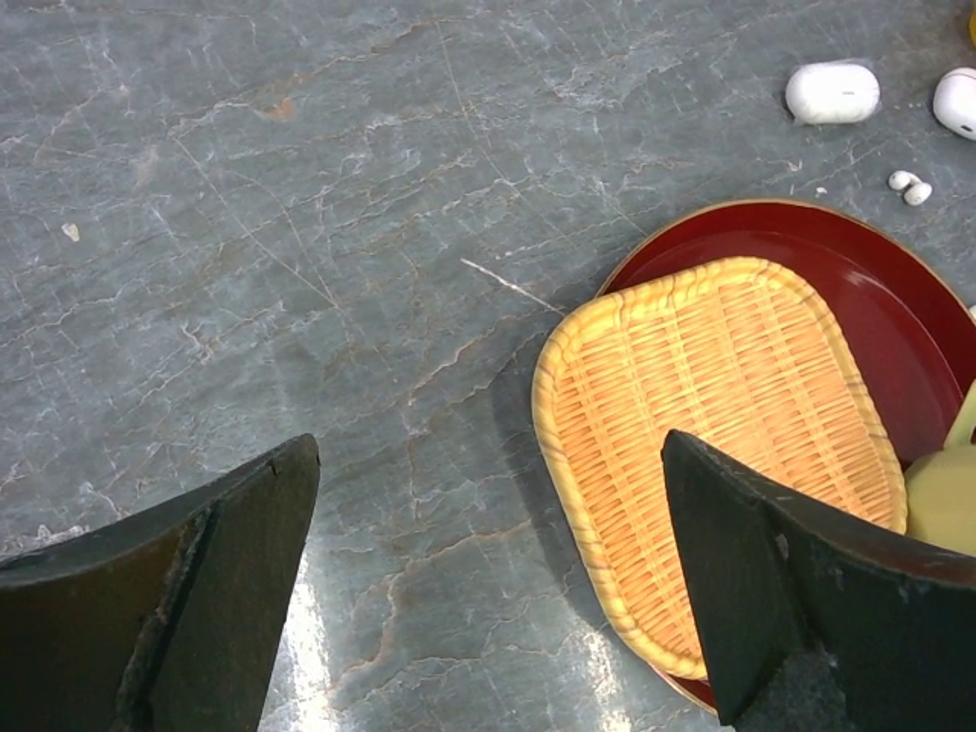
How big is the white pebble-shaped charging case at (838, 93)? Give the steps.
Actual size ≈ 6.4 cm
Opposite edges: (786, 93), (879, 93)
Size in pixels = 879 - 786 = 93 px
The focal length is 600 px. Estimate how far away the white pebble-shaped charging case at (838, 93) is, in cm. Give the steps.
Distance from the camera = focal length * actual size / size in pixels = 600 * 6.4 / 93 = 41.3 cm
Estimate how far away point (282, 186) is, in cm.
32.8
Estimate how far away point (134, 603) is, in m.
0.074
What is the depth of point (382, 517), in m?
0.304
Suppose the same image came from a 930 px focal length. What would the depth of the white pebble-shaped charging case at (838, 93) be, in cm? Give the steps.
Distance from the camera = focal length * actual size / size in pixels = 930 * 6.4 / 93 = 64.0 cm
